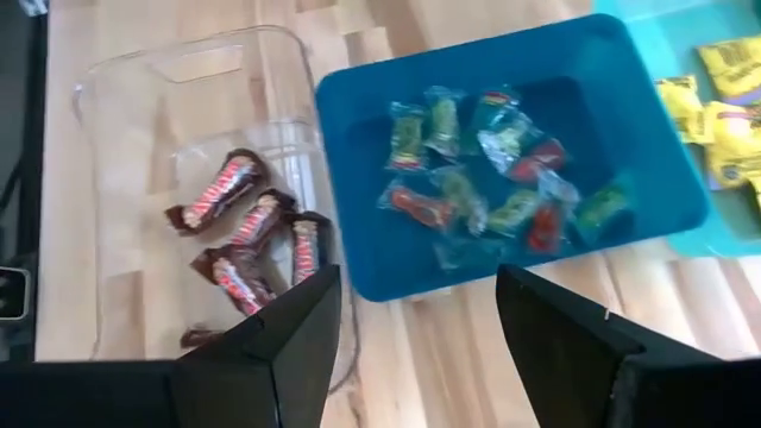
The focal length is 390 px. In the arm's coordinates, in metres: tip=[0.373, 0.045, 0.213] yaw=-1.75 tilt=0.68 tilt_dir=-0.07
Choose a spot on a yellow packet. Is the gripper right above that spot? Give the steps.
Yellow packet: pixel (730, 57)
Spot straight below the gripper: (423, 318)
Gap right in the picture ~ 0.284 m
Gap up in the picture ~ 0.230 m
Picture right, in the arm's axes = (cos(yaw), sin(yaw)) = (cos(-1.75), sin(-1.75)) = (-0.178, -0.984)
Picture up, in the arm's axes = (-sin(yaw), cos(yaw)) = (0.984, -0.178)
Move = gap right * picture right + gap up * picture up = 0.284 * (-0.178, -0.984) + 0.230 * (0.984, -0.178) = (0.176, -0.320) m
Target = tip + move = (0.373, 0.045) + (0.176, -0.320) = (0.549, -0.275) m
Length of the move = sqrt(0.176**2 + (-0.320)**2) = 0.365 m
Lined up (within 0.02 m)? 0.365 >= 0.02, so no
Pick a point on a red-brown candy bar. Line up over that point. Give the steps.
Red-brown candy bar: pixel (244, 171)
Spot straight below the gripper: (423, 318)
Gap right in the picture ~ -0.153 m
Gap up in the picture ~ 0.122 m
Picture right, in the arm's axes = (cos(yaw), sin(yaw)) = (cos(-1.75), sin(-1.75)) = (-0.178, -0.984)
Picture up, in the arm's axes = (-sin(yaw), cos(yaw)) = (0.984, -0.178)
Move = gap right * picture right + gap up * picture up = -0.153 * (-0.178, -0.984) + 0.122 * (0.984, -0.178) = (0.147, 0.129) m
Target = tip + move = (0.373, 0.045) + (0.147, 0.129) = (0.520, 0.174) m
Length of the move = sqrt(0.147**2 + 0.129**2) = 0.196 m
Already lined up (within 0.02 m)? 0.196 >= 0.02, so no
